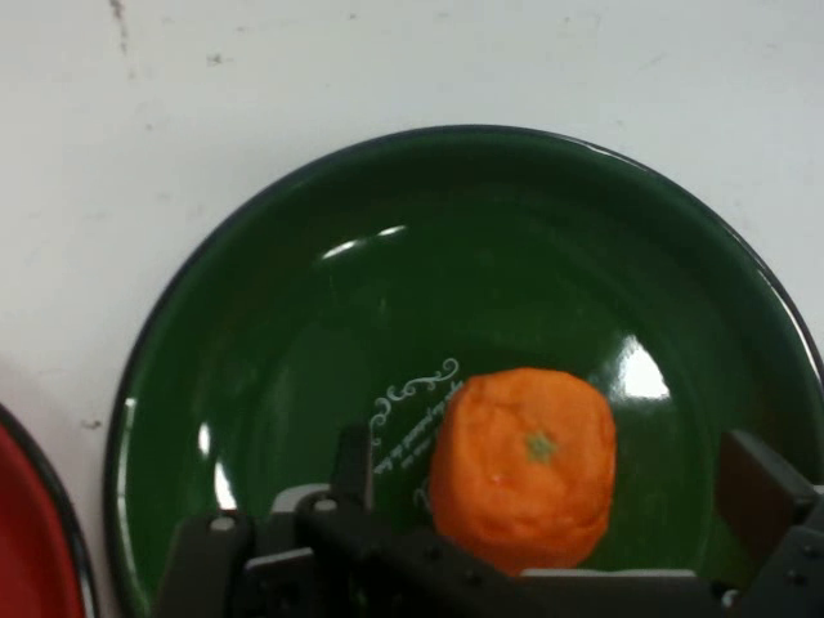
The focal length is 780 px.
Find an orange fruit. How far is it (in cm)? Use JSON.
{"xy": [523, 475], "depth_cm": 21.2}
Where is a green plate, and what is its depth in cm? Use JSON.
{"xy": [425, 272], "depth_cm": 28.2}
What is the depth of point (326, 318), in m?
0.278
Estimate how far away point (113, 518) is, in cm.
23.4
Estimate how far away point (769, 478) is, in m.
0.147
